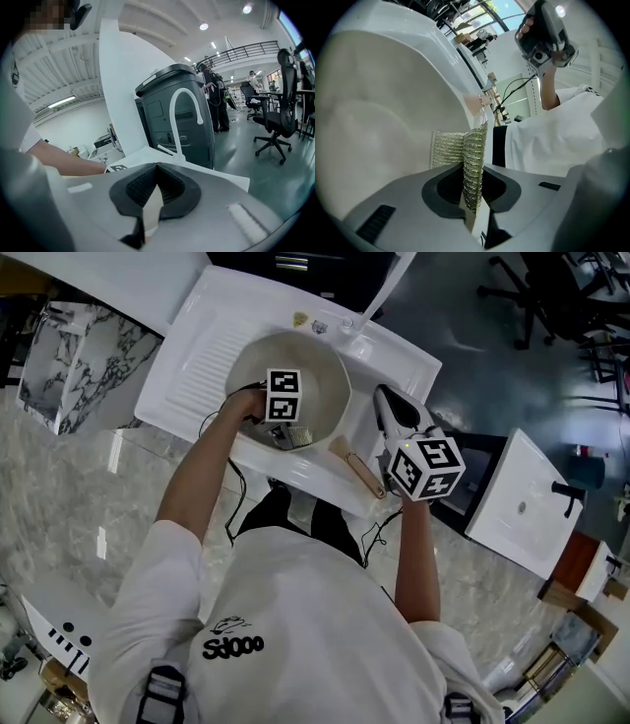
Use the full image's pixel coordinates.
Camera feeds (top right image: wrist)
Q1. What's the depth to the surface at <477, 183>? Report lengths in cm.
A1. 7.8 centimetres

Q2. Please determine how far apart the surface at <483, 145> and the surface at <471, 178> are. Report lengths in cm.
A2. 4.5 centimetres

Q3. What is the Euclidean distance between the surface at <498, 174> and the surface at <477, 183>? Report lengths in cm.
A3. 3.1 centimetres

